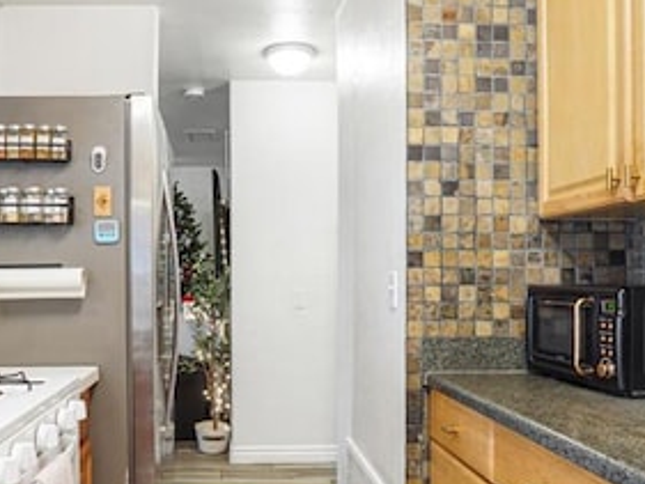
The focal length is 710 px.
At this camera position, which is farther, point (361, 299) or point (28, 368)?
point (361, 299)

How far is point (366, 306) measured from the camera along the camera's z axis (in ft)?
8.51

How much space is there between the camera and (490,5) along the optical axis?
212 cm

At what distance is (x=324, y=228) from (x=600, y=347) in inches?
108

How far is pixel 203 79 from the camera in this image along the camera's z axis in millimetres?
4239

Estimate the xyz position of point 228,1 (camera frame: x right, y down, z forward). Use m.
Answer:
(-0.42, -1.03, 3.16)

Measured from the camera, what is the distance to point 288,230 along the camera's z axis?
4.27m

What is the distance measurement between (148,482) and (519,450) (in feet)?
4.20

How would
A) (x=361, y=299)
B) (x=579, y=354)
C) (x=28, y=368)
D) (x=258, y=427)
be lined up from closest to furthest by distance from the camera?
(x=579, y=354) < (x=28, y=368) < (x=361, y=299) < (x=258, y=427)

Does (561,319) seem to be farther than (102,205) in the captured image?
No

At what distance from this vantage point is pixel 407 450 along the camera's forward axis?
2044 millimetres

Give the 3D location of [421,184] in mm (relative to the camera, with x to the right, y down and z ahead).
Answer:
(269, -155, 2061)

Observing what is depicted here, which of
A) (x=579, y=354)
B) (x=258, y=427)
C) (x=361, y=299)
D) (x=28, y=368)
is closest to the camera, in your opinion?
(x=579, y=354)

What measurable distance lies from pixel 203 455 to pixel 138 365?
2.34 m

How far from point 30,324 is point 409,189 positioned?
3.99ft

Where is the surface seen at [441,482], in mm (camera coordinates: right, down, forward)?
(311, 642, 1878)

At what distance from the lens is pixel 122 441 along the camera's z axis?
2143 millimetres

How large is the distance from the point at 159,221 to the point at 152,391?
1.93 ft

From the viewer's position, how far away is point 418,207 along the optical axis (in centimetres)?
205

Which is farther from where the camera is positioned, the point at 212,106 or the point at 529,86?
the point at 212,106

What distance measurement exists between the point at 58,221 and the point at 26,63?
1.31 metres

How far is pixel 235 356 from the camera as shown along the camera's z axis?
4.18m

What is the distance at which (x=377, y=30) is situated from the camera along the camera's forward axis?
8.27ft
